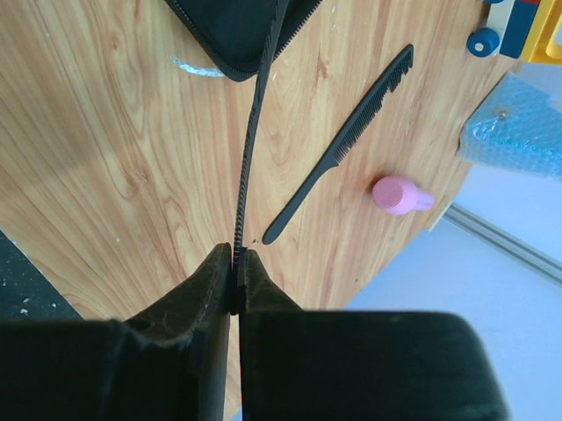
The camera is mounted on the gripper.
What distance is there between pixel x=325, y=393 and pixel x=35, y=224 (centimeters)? Roughly 17.1 cm
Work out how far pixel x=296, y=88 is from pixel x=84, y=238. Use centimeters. Roughly 15.4 cm
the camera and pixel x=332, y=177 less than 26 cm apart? No
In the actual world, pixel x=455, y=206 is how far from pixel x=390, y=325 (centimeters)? Roughly 91.6 cm
